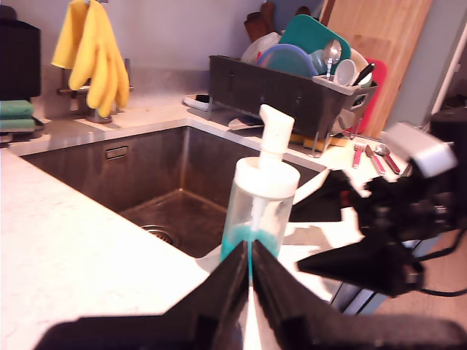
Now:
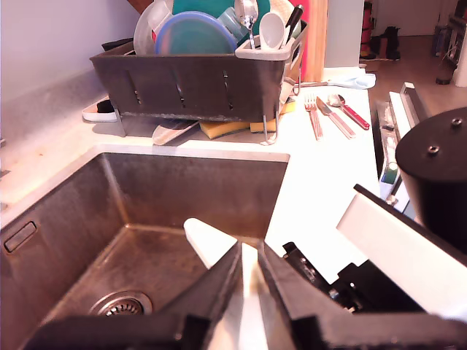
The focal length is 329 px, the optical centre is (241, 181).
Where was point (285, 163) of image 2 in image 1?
[321, 173]
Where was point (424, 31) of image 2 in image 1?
out of view
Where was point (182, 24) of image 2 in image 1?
[282, 51]
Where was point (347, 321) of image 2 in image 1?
on the gripper
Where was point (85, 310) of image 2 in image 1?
hidden
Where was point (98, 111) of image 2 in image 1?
[196, 99]
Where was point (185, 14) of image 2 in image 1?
[287, 45]
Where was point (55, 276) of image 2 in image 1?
[122, 194]
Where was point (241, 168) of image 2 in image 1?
hidden
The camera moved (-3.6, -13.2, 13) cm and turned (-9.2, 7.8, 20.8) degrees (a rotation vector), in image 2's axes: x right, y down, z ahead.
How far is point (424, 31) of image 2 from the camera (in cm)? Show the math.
Match in image 1: out of view, so can't triangulate
Depth by eye ~ 423.8 cm
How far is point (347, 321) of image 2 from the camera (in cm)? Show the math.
Match in image 1: it moves with the camera, so can't triangulate
Depth by eye ~ 5.6 cm
